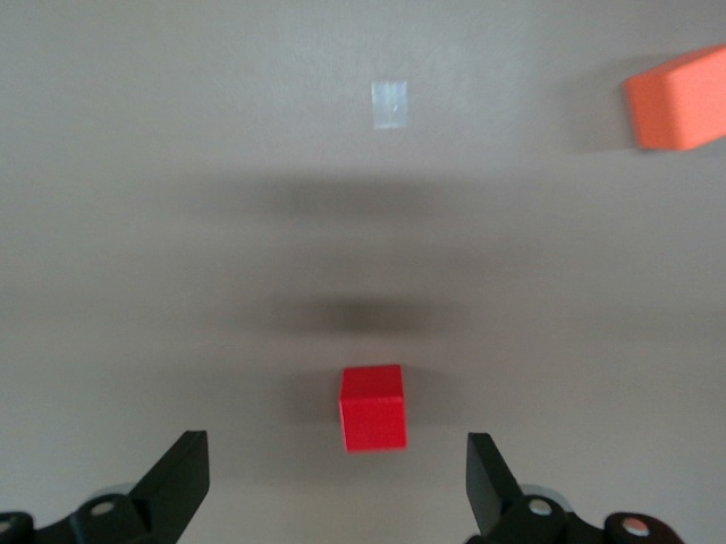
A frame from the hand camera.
- Tell the distance of the fingers tips to the red block at [371, 390].
(1) 7 inches (2) 13 inches (3) 23 inches (4) 43 inches
- 1
